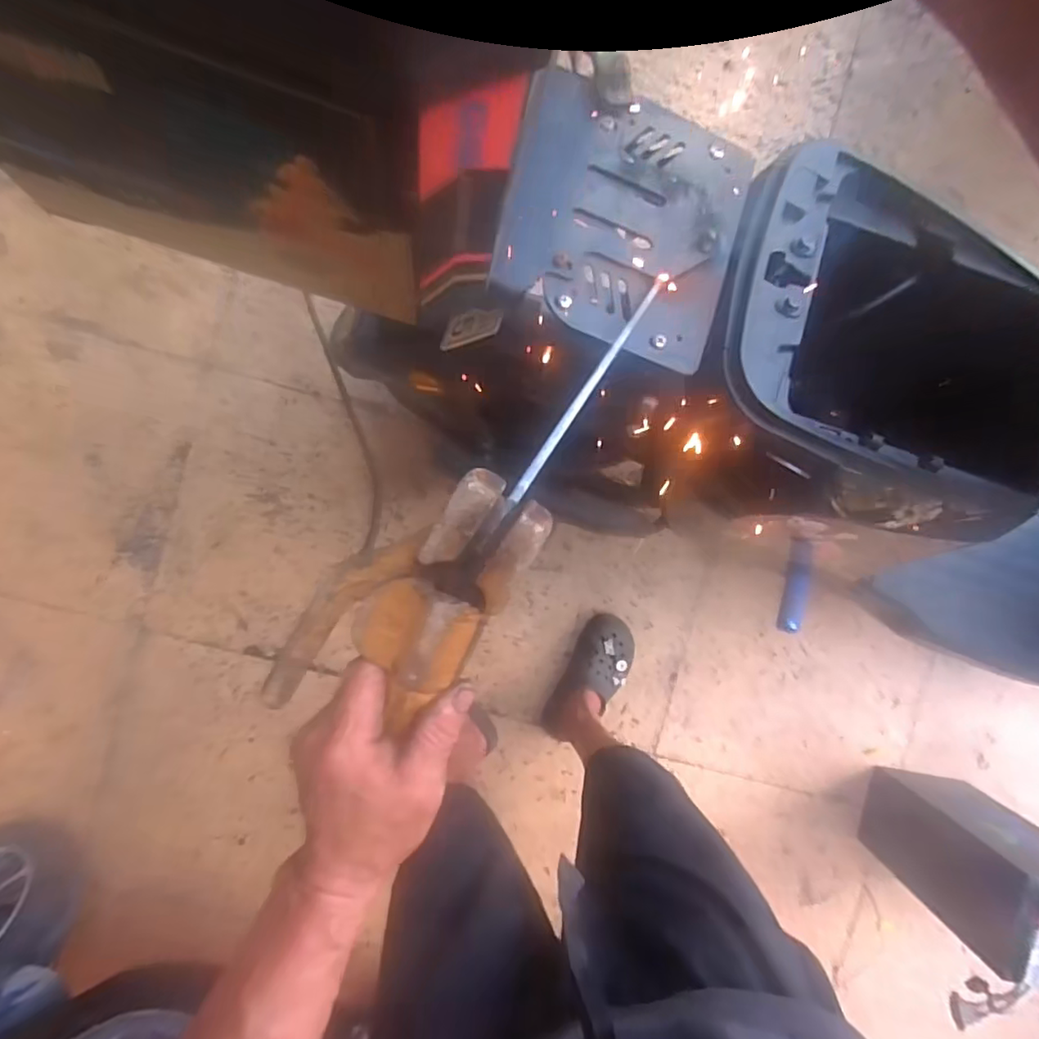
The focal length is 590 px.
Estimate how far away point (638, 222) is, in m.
0.457
